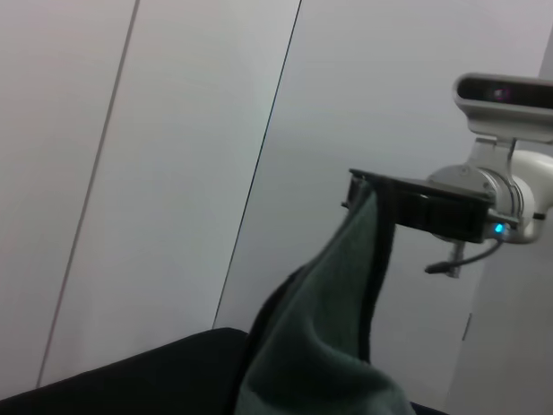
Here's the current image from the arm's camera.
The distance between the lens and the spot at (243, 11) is 74.0 centimetres.
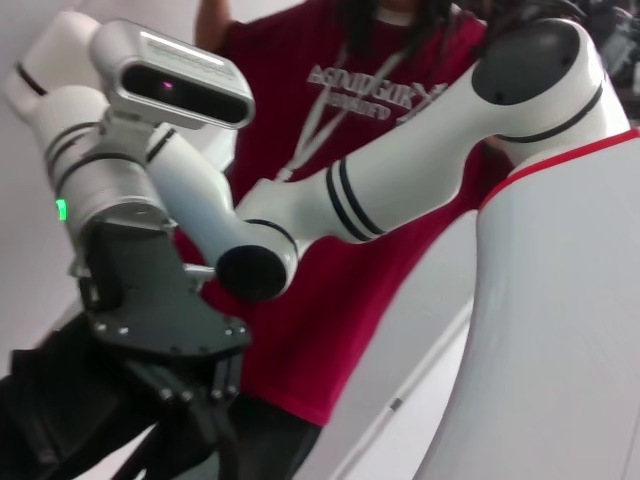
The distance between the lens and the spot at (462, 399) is 28.7 centimetres.
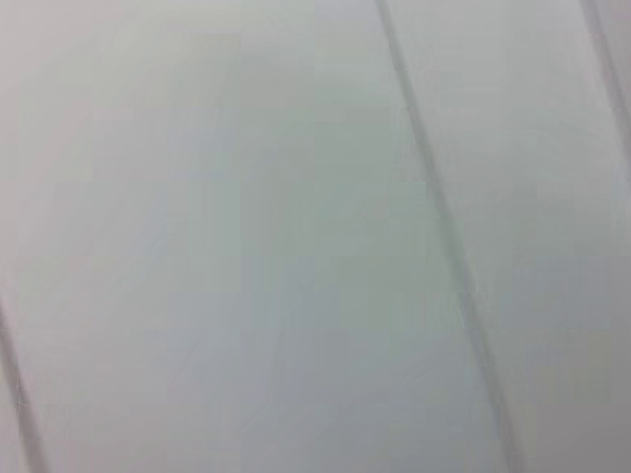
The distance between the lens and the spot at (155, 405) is 44.9 centimetres.
